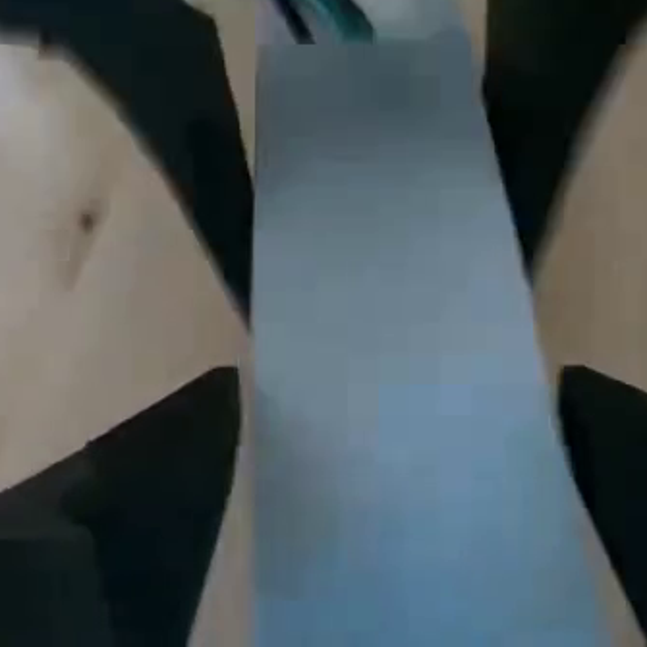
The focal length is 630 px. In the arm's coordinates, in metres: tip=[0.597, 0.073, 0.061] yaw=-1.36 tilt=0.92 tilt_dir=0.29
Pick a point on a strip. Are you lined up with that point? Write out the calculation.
Strip: pixel (377, 340)
Spot straight below the gripper: (410, 408)
Error right in the picture ~ -0.005 m
Error up in the picture ~ 0.011 m
Picture right, in the arm's axes = (cos(yaw), sin(yaw)) = (cos(-1.36), sin(-1.36)) = (0.209, -0.978)
Picture up, in the arm's axes = (-sin(yaw), cos(yaw)) = (0.978, 0.209)
Move = error right * picture right + error up * picture up = -0.005 * (0.209, -0.978) + 0.011 * (0.978, 0.209) = (0.010, 0.007) m
Target = tip + move = (0.597, 0.073) + (0.010, 0.007) = (0.607, 0.080) m
Length of the move = sqrt(0.010**2 + 0.007**2) = 0.012 m
Lined up (within 0.02 m)? 0.012 < 0.02, so yes
